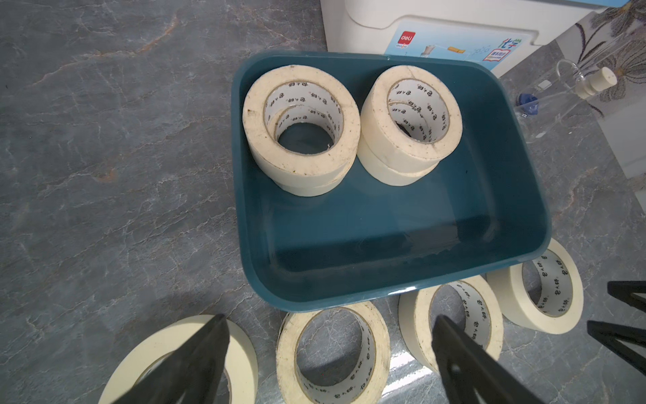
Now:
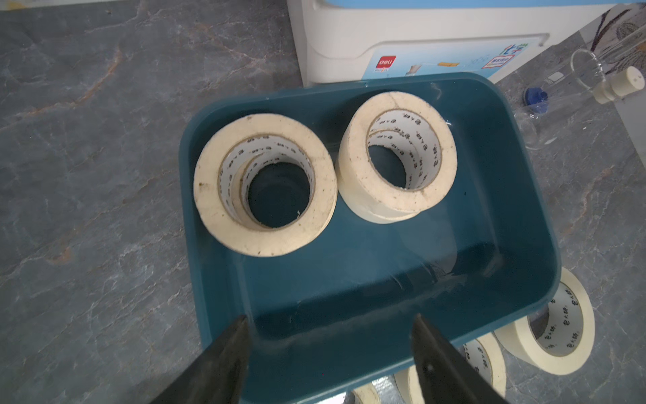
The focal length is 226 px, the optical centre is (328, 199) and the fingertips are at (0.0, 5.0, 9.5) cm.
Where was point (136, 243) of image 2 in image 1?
[173, 173]
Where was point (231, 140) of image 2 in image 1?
[276, 81]
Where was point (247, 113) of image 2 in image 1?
[290, 64]
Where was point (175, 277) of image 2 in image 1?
[205, 208]
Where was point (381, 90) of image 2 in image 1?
[400, 64]
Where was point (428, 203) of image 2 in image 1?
[437, 154]
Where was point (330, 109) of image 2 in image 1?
[356, 76]
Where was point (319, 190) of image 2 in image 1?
[346, 130]
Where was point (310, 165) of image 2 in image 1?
[340, 111]
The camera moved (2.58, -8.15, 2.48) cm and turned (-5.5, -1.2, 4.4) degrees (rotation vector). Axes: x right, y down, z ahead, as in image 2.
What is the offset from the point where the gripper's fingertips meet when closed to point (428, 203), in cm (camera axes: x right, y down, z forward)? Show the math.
Match in image 1: (437, 154)
Lens distortion: small
Corrected for the turn = (437, 154) rotated by (5.5, 1.2, -4.4) degrees = (441, 122)
Disparity in y = 122 − 203 = -81 px
Pixels from centre = 122 − 199 = -77 px
Depth = (focal length × move down − pixels from centre × move ahead) ÷ disparity = (226 × (-8.15) − (-77) × 2.48) ÷ (-81) = (-1841.9 − (-190.96)) ÷ (-81) = -1650.94 ÷ (-81) = 20.4 cm
Right of the camera = (x − centre x) × depth ÷ focal length = (428 − 328) × 20.4 ÷ 226 = 9.0 cm
Down from the camera = (y − centre y) × depth ÷ focal length = (203 − 199) × 20.4 ÷ 226 = 0.4 cm
From the fingertips = (right, down, depth) − fingertips = (9.0, 0.4, 20.4) − (0.0, 5.0, 9.5) = (9.0, -4.6, 10.9) cm
Between the fingers? no
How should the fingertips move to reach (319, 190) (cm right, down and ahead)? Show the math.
Match in image 1: (346, 130)
Lens distortion: small
Corrected for the turn = (346, 130) rotated by (5.5, 1.2, -4.4) degrees = (345, 104)
Disparity in y = 104 − 190 = -86 px
Pixels from centre = 104 − 199 = -95 px
Depth = (focal length × move down − pixels from centre × move ahead) ÷ disparity = (226 × (-8.15) − (-95) × 2.48) ÷ (-86) = (-1841.9 − (-235.6)) ÷ (-86) = -1606.3 ÷ (-86) = 18.7 cm
Right of the camera = (x − centre x) × depth ÷ focal length = (319 − 328) × 18.7 ÷ 226 = -0.7 cm
Down from the camera = (y − centre y) × depth ÷ focal length = (190 − 199) × 18.7 ÷ 226 = -0.7 cm
From the fingertips = (right, down, depth) − fingertips = (-0.7, -0.7, 18.7) − (0.0, 5.0, 9.5) = (-0.7, -5.7, 9.2) cm
Between the fingers? no
